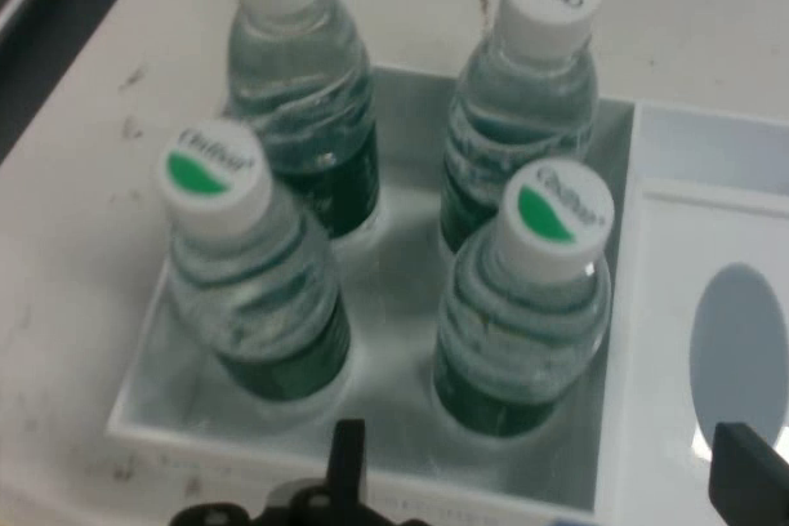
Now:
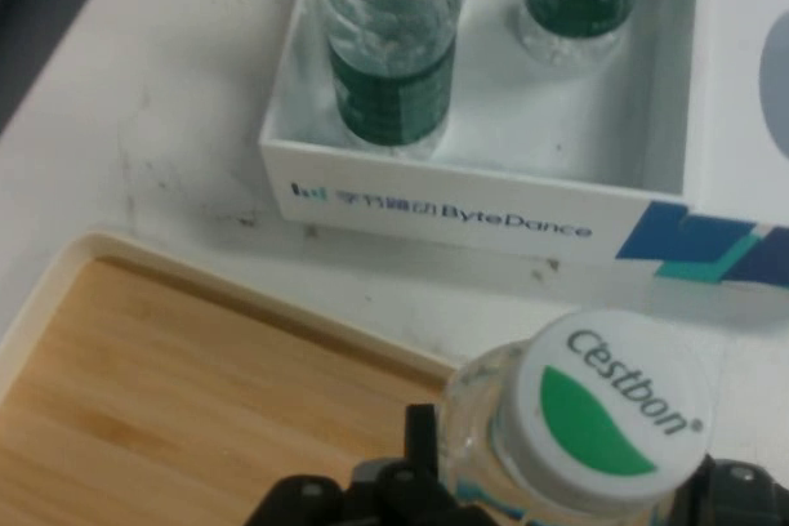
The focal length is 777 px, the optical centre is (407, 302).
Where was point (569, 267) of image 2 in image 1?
out of view
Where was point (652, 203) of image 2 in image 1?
[558, 522]
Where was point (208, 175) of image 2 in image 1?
[84, 414]
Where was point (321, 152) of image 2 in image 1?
[179, 443]
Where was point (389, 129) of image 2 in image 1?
[273, 393]
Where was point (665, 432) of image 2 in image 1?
out of view
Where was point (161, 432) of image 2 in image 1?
out of view
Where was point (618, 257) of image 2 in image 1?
out of view
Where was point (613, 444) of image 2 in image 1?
out of view
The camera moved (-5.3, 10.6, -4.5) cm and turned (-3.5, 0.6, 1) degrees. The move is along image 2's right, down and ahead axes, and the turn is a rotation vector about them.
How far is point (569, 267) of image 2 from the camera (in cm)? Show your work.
In image 1: out of view, so can't triangulate
Depth by eye ≈ 41.8 cm
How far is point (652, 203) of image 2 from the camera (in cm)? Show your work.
In image 1: (558, 522)
Lens distortion: small
Without the rotation = (558, 522) rotated by (3.5, -0.6, -1) degrees = (551, 469)
Disparity in y = 469 − 203 = 266 px
Pixels from centre = 469 − 302 = 167 px
Depth = (focal length × move down − pixels from centre × move ahead) / disparity = (777 × 10.6 − 167 × (-4.5)) / 266 = (8236.2 − (-751.5)) / 266 = 8987.7 / 266 = 33.8 cm
